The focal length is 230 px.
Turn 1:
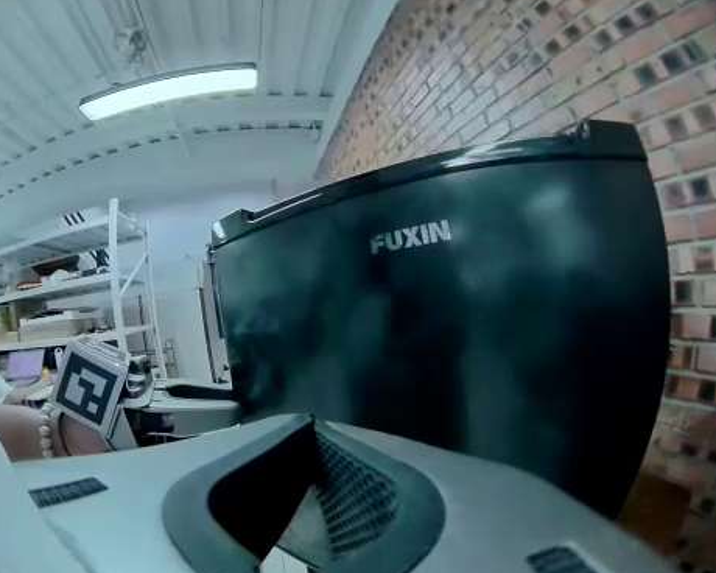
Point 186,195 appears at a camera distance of 13.1 ft.
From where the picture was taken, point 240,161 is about 6.7 ft away.
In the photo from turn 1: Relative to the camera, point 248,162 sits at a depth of 6.8 ft.
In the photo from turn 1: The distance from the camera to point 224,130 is 6.3 ft.
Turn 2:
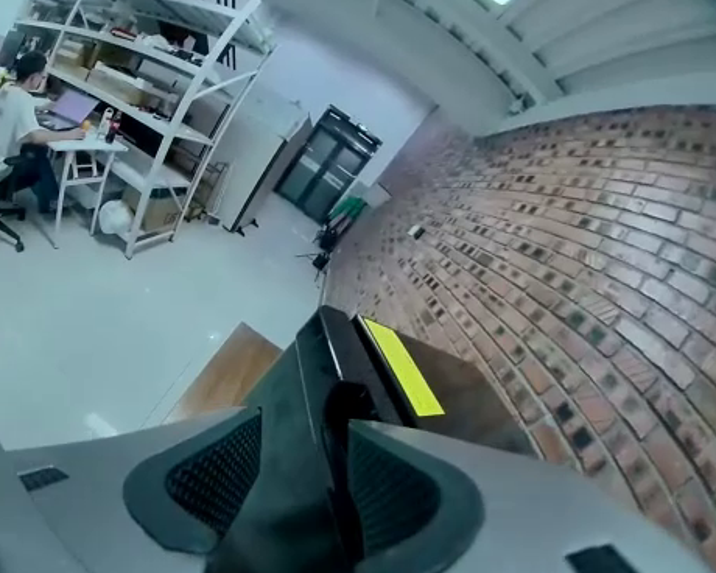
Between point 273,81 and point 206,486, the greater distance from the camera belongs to point 273,81.
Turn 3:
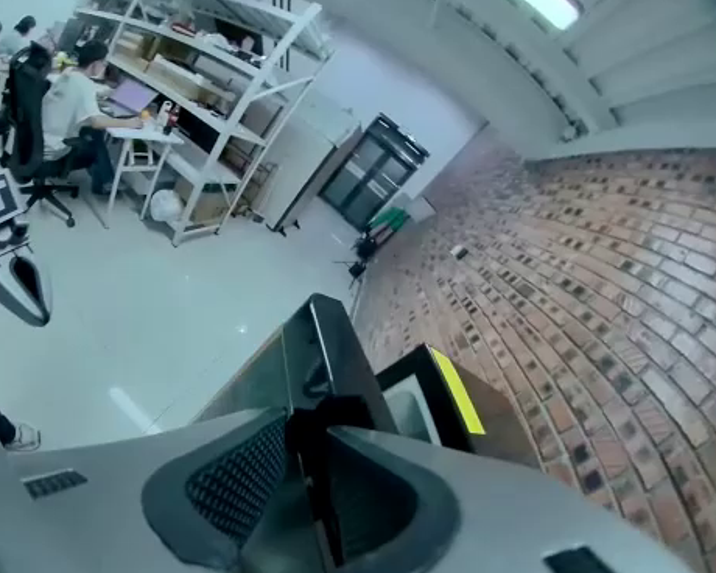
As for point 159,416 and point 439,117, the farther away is point 439,117.
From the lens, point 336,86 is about 13.0 ft away.
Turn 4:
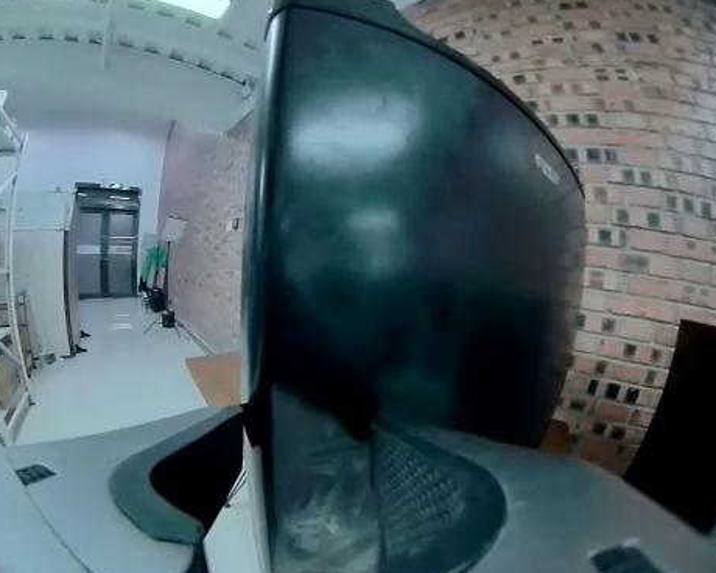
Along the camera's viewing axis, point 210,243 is 7.0 ft out.
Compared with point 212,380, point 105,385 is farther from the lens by 2.1 ft.
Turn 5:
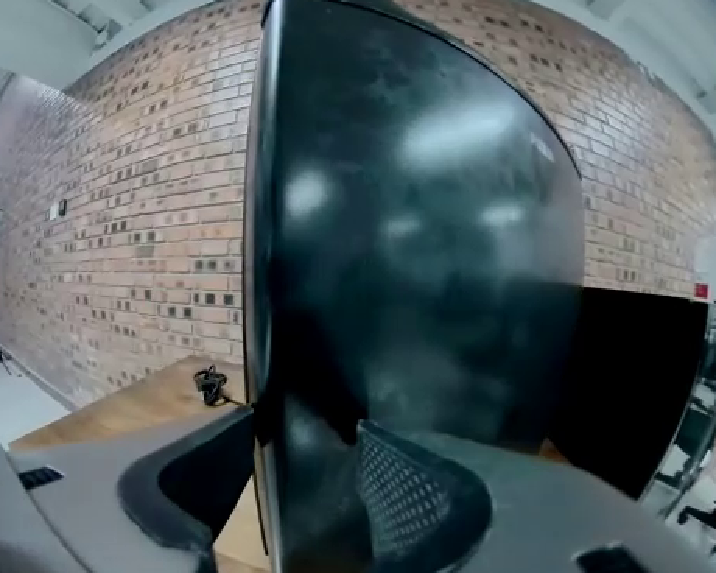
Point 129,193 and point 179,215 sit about 1.1 ft from each other.
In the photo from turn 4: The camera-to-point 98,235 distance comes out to 9.4 ft.
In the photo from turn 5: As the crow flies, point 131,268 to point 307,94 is 3.7 ft.
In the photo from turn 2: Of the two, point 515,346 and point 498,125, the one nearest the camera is point 515,346.
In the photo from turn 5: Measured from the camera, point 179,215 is 2.3 ft away.
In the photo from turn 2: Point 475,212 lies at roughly 4.3 ft from the camera.
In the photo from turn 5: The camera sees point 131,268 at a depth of 2.3 ft.
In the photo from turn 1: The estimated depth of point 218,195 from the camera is 14.2 ft.
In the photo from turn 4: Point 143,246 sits 11.7 ft from the camera.
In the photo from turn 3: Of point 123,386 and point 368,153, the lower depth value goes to point 123,386.
